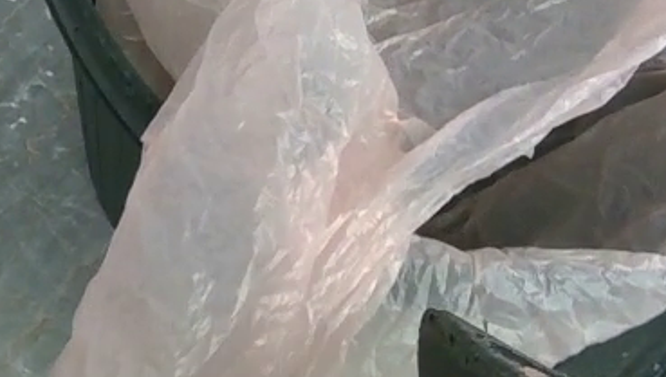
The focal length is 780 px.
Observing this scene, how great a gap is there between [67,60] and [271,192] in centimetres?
32.3

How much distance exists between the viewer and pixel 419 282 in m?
0.173

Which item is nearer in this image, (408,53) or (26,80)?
(408,53)

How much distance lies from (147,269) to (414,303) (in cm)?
6.1

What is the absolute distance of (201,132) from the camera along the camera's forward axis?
14.7cm

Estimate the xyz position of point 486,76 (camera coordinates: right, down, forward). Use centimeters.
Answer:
(3.7, -2.8, 20.8)

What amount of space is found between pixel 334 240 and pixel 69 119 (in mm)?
310

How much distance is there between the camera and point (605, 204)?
0.246 metres

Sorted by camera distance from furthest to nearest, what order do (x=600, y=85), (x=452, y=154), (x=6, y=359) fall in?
(x=6, y=359) > (x=600, y=85) > (x=452, y=154)

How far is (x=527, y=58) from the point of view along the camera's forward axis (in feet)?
0.682

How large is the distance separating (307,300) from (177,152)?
0.038 metres

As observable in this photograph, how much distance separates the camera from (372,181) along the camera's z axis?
0.163 meters

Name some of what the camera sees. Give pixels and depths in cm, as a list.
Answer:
- bag [235,340]: 14.7 cm

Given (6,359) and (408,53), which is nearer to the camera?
(408,53)

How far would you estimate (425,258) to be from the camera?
17.3 centimetres

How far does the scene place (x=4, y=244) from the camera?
395 millimetres

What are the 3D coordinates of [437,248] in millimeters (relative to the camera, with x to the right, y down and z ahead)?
(22, 13, 175)

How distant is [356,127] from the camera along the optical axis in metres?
0.161
